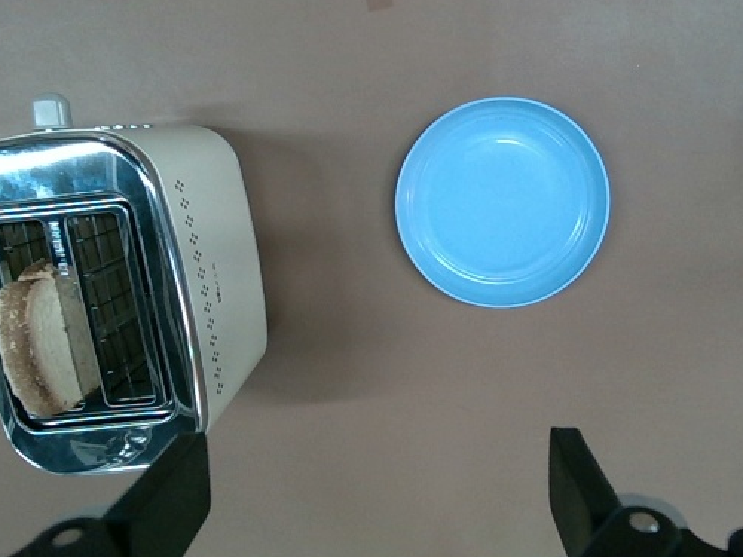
(1) Gripper yanks the toaster sideways, camera view: which way does it go, right or left?
[A] left
[B] right
Solution: [B] right
(2) Does the right side of the frame lie nearer to the toaster than the left side does?
[A] yes
[B] no
Solution: [B] no
